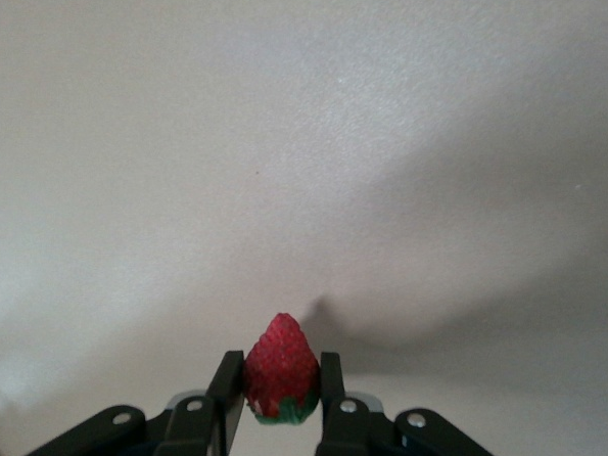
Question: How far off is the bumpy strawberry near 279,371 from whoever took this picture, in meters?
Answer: 0.138m.

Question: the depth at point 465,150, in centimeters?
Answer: 14.1cm.

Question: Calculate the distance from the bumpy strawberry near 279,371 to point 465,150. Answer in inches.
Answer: 4.0in.

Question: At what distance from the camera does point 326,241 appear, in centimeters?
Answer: 17.1cm.

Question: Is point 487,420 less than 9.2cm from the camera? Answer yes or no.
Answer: No.

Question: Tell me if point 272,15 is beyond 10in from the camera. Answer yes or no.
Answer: No.

